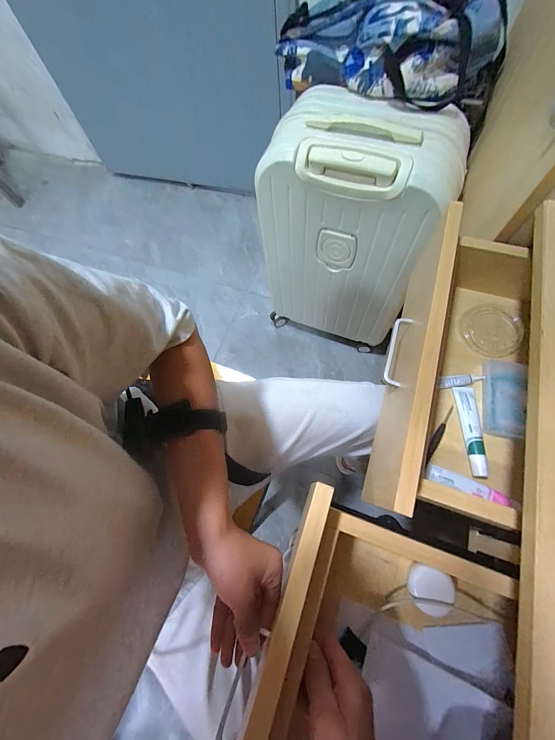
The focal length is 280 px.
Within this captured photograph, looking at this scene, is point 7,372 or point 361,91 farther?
point 361,91

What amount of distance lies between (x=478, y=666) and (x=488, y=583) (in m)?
0.118

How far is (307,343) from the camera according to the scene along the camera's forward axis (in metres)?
1.116

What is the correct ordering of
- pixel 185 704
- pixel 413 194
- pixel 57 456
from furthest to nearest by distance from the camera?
pixel 413 194, pixel 185 704, pixel 57 456

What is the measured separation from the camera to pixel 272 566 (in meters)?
0.293

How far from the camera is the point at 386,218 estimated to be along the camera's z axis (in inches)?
22.57

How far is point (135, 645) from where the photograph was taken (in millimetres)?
234

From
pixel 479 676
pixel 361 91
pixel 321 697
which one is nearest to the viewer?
pixel 321 697

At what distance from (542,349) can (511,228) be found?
0.212m

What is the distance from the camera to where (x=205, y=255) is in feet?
4.319

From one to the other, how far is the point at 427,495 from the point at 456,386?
18.4 cm

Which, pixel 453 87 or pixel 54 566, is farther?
pixel 453 87

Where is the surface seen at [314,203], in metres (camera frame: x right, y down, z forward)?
(0.079, -0.358, 0.610)

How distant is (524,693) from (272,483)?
0.782 m

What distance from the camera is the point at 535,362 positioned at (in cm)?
27.4

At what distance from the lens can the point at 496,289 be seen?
0.436 metres

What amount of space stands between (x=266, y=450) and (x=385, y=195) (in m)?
0.514

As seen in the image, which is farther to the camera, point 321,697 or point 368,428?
point 368,428

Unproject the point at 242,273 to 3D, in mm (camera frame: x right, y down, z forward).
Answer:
(-158, -431, 1271)

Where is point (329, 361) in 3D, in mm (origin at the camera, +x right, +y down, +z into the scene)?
(204, -35, 1107)

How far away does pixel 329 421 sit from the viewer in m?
0.476

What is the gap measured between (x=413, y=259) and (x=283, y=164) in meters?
0.341

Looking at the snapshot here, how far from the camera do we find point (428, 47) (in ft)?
1.662
